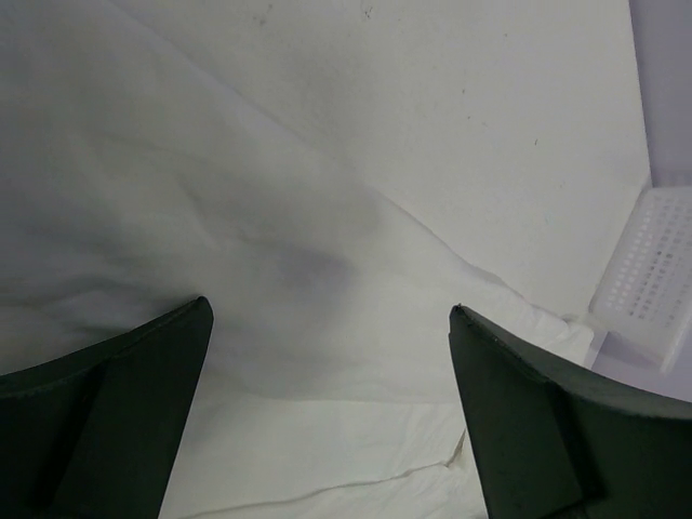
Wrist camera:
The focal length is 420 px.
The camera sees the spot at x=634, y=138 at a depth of 46.1 cm.
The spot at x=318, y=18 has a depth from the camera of 15.0 cm.
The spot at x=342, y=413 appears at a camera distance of 24.1 cm.
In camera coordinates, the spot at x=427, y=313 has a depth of 27.1 cm.
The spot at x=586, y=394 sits 7.4 cm from the camera.
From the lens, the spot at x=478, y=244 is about 28.8 cm away.
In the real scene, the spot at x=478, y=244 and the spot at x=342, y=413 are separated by 14.3 cm, point to point.
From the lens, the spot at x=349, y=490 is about 27.6 cm away.
